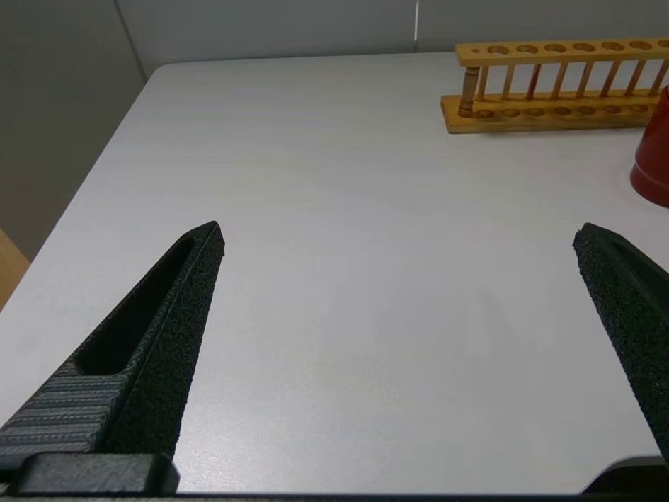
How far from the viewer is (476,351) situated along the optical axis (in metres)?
0.266

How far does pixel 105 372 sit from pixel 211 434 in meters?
0.193

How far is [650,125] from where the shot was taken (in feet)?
1.048

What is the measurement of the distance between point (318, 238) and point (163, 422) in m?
0.266

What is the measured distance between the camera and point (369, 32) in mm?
531

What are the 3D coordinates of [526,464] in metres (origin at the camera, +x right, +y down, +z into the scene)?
(0.095, 0.106, 0.220)

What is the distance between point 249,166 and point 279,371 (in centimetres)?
20.5

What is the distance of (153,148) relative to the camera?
43.6 cm

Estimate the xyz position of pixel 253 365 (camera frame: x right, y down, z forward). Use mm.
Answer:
(-47, 67, 270)

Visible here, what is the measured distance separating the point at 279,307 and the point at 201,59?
39.0 centimetres

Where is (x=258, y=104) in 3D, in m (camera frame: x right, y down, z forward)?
(-0.079, -0.153, 0.481)

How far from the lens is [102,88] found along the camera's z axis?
0.593 m

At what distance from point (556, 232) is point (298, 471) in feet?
0.795

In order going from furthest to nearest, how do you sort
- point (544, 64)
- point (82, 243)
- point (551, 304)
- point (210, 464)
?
point (544, 64) → point (82, 243) → point (551, 304) → point (210, 464)

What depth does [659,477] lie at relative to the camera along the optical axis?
0.696 ft

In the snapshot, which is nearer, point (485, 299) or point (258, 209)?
point (485, 299)

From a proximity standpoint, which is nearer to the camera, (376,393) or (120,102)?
(376,393)

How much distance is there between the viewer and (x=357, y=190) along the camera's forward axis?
1.226 feet

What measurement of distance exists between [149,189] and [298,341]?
20.4 cm

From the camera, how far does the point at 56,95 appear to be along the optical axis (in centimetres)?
60.8

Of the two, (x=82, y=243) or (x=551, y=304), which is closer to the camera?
(x=551, y=304)

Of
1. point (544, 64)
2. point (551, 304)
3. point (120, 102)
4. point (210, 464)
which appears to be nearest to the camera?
point (210, 464)

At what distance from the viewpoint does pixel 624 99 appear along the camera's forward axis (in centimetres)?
41.8
